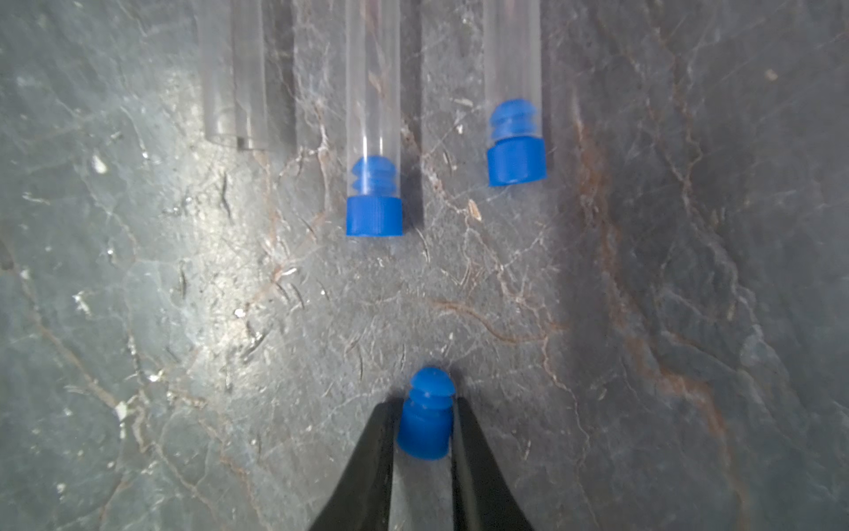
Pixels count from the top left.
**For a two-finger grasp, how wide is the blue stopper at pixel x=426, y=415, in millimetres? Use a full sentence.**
Measured across, the blue stopper at pixel x=426, y=415 comes to 15 mm.

